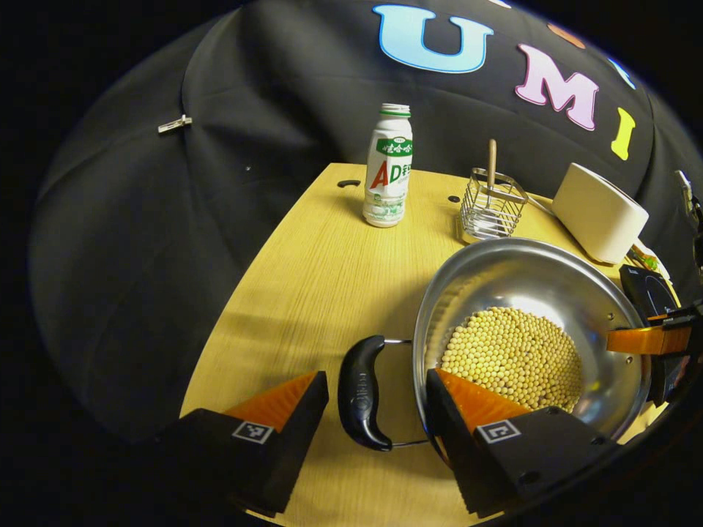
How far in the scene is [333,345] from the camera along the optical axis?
0.624ft

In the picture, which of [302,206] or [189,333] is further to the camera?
[189,333]

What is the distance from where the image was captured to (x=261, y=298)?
8.91 inches

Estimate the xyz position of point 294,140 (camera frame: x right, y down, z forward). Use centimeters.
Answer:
(-15.9, -36.9, 53.5)

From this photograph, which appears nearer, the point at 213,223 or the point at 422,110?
the point at 422,110

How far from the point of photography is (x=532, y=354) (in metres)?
0.164

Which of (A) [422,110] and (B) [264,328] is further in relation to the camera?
(A) [422,110]

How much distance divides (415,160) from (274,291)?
0.567 meters

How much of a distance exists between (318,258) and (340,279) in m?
0.045

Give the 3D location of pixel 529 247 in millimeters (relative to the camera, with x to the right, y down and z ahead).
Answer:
(179, -21, 188)

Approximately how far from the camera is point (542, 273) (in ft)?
0.639

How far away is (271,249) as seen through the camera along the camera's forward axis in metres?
0.288

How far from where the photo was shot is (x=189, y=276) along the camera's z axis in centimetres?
55.6

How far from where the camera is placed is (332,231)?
32.3 centimetres

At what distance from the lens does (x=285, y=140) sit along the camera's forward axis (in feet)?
1.738

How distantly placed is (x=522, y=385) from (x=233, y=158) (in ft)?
2.500

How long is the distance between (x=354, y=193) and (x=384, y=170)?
0.496 feet

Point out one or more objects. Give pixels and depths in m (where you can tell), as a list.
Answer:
- wooden tabletop (318, 278): 0.253 m
- white drink bottle (388, 165): 0.268 m
- white toaster (600, 212)
- wire basket (489, 208)
- shiny metal pot (530, 293): 0.206 m
